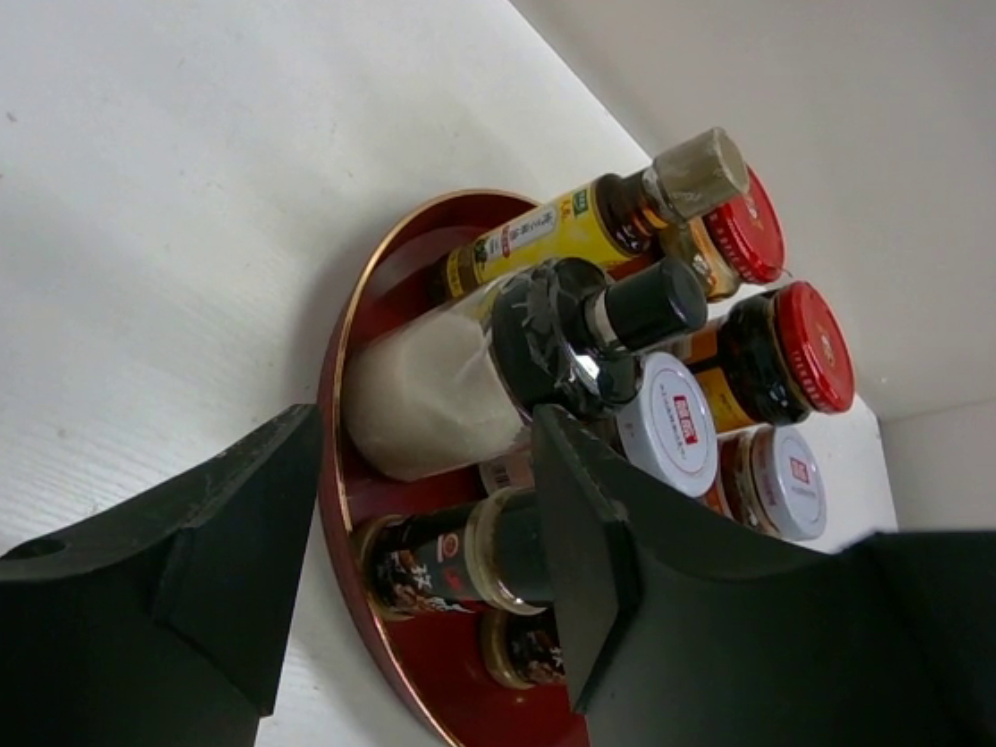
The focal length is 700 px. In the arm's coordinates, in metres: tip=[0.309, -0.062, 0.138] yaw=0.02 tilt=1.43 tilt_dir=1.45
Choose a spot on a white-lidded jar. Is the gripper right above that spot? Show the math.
White-lidded jar: pixel (667, 435)
Where the gripper would land: (164, 523)
Offset right in the picture ~ 0.152 m
Offset up in the picture ~ 0.043 m
Picture right, in the arm's axes = (cos(yaw), sin(yaw)) = (cos(0.02), sin(0.02)) = (1.000, 0.020)
Picture up, in the arm's axes = (-sin(yaw), cos(yaw)) = (-0.020, 1.000)
Move = offset right * picture right + offset up * picture up = 0.152 * (1.000, 0.020) + 0.043 * (-0.020, 1.000) = (0.151, 0.046) m
New position = tip + move = (0.309, -0.062) + (0.151, 0.046) = (0.460, -0.016) m
Distance to move = sqrt(0.151**2 + 0.046**2) = 0.158 m
Lined up (within 0.02 m)? 0.158 >= 0.02, so no
